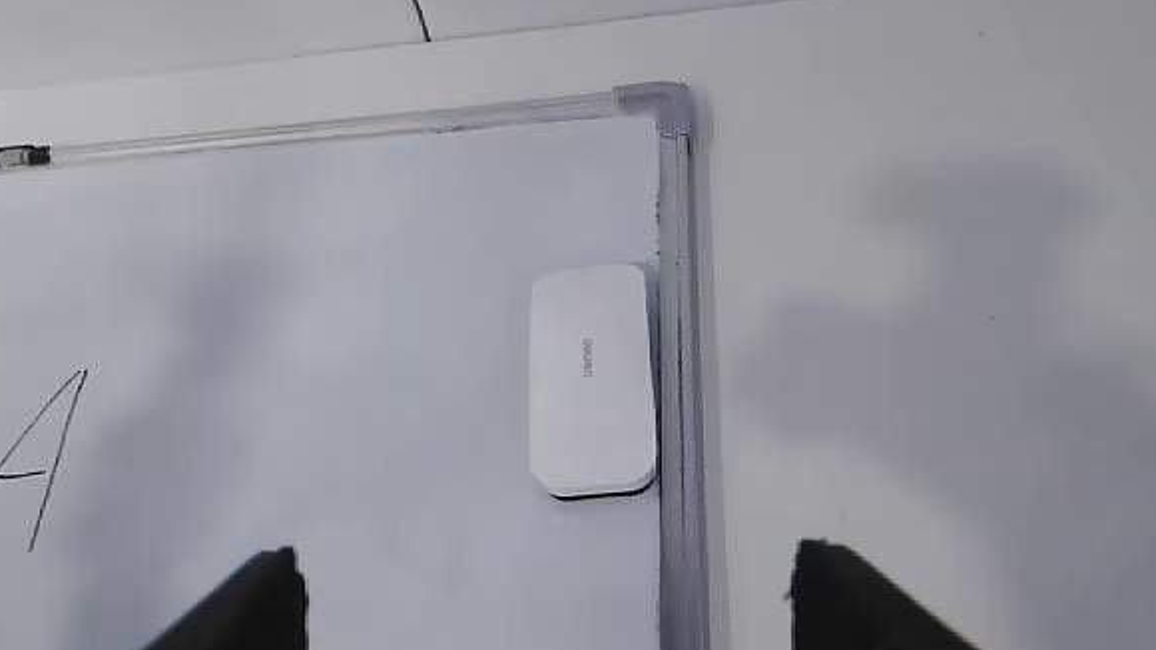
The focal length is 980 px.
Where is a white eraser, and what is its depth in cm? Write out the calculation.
Location: (594, 445)
Edges: (531, 383), (650, 378)
Size in the image = sqrt((650 - 531)^2 + (383 - 378)^2) = 119 px
True size ≈ 6.0 cm
Distance from the camera = focal length * true size / size in the image = 980 * 6.0 / 119 = 49.4 cm
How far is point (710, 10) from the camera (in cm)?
67.0
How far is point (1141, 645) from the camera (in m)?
0.412
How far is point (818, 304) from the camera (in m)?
0.531
